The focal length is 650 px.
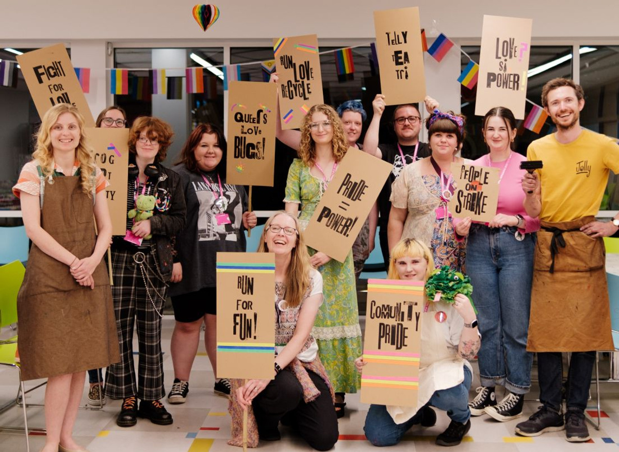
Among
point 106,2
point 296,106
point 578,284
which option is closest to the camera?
point 578,284

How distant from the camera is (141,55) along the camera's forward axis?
5574mm

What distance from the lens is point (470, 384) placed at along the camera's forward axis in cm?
301

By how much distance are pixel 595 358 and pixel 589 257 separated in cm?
59

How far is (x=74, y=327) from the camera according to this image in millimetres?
2666

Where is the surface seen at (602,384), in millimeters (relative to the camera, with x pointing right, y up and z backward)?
(1731, -939, -3863)

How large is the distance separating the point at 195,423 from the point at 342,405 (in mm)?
742

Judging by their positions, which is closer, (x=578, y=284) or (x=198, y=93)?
(x=578, y=284)

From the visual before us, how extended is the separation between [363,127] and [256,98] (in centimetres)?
216

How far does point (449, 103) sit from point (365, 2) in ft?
3.51

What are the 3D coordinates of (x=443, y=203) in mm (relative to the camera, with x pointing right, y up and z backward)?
(671, 111, -3273)

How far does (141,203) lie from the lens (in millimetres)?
3154

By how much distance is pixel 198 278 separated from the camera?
348 cm

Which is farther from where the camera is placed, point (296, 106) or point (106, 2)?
point (106, 2)

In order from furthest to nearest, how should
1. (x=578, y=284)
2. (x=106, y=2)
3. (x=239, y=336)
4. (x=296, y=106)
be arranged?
(x=106, y=2)
(x=296, y=106)
(x=578, y=284)
(x=239, y=336)

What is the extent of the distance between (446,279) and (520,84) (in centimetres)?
128

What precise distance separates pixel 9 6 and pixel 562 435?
5.10 metres

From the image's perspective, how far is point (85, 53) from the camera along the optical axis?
544 centimetres

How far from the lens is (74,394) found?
2787 millimetres

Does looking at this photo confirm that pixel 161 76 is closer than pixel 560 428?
No

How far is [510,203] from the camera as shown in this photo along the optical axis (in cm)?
321

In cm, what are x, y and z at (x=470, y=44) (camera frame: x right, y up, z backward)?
(133, 150, -540)

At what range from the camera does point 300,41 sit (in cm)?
372
